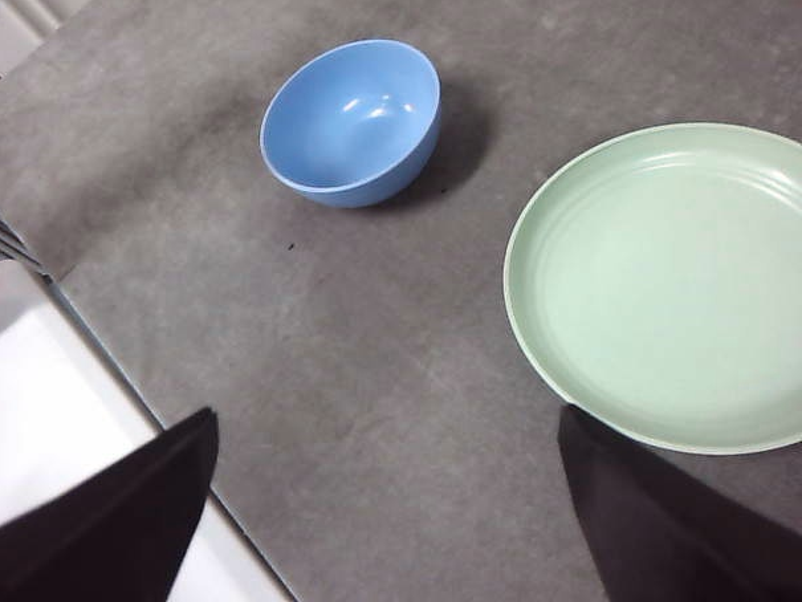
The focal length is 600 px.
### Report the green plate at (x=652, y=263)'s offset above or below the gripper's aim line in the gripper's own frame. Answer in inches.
The gripper's vertical error to the green plate at (x=652, y=263), expressed in its own frame, is 1.8 inches down.

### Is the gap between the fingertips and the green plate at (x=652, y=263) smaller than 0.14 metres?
no

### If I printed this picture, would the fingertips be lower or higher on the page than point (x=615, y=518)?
The fingertips are higher in the picture.

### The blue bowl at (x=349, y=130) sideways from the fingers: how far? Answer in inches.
Roughly 1.2 inches left for the blue bowl at (x=349, y=130).

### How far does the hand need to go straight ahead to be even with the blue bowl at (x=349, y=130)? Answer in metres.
0.385 metres along the approach axis.

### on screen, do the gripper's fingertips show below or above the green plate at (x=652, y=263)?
The gripper's fingertips appear below the green plate at (x=652, y=263) in the image.

